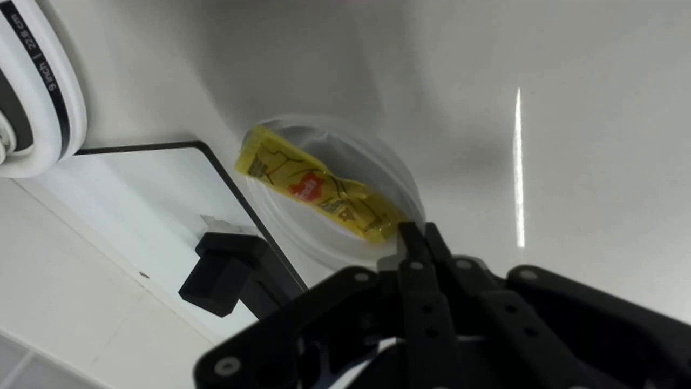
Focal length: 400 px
[request] Pixel 154,45 and pixel 557,37: which is further from the camera?
[reply] Pixel 154,45
[request] Relative to the camera, is pixel 569,42 nearer than pixel 427,323? Answer yes or no.
[reply] No
[request] Which is nearest the camera out of pixel 392,25 and pixel 375,261?
[reply] Pixel 392,25
[request] What distance is pixel 241,51 from the camera at? Use cm.
[reply] 16.6 cm
[request] What is the Euclidean distance between pixel 392,25 and pixel 375,261? Use cm.
[reply] 10.8 cm
